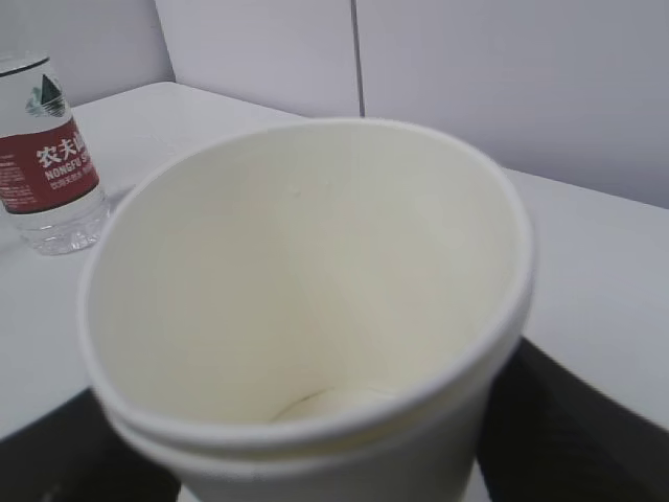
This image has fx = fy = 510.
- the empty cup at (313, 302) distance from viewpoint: 14.0 centimeters
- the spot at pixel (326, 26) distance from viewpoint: 50.5 centimeters
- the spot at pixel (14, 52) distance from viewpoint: 32.0 centimeters
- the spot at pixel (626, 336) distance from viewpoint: 23.6 centimeters
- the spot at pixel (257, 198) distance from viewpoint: 12.2 centimeters
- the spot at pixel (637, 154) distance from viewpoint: 35.5 centimeters
